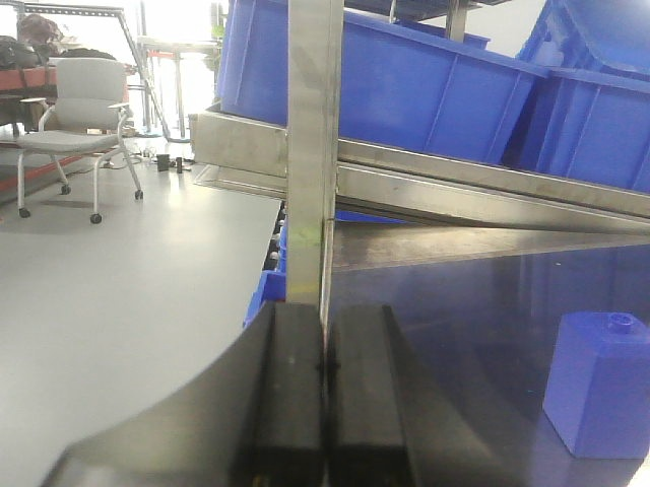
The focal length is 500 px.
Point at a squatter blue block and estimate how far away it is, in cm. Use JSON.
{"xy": [596, 401], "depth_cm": 27.4}
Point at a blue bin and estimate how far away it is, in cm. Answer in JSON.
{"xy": [587, 134], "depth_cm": 68.5}
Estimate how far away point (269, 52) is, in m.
0.667
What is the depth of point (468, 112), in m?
0.725
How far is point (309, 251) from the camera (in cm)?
65.1
